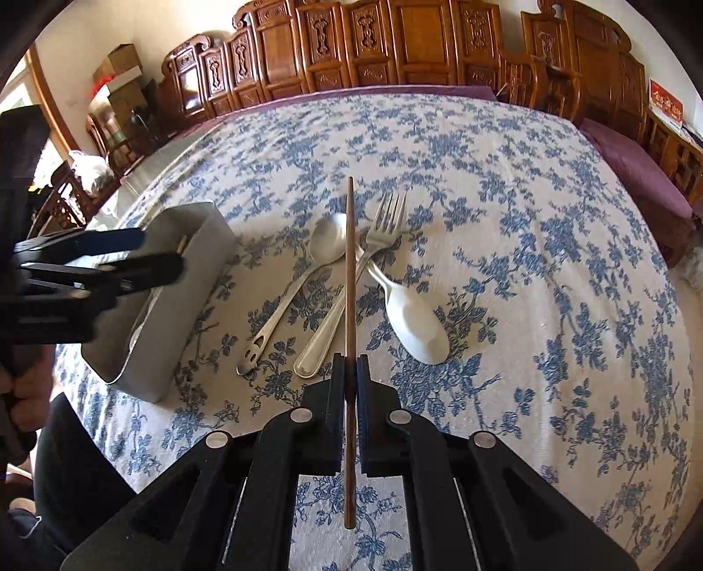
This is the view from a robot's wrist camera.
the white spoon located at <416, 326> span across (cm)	3
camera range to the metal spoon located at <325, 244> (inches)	10
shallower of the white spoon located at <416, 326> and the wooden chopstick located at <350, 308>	wooden chopstick
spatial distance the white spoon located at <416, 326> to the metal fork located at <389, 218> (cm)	12
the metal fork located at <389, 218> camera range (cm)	25
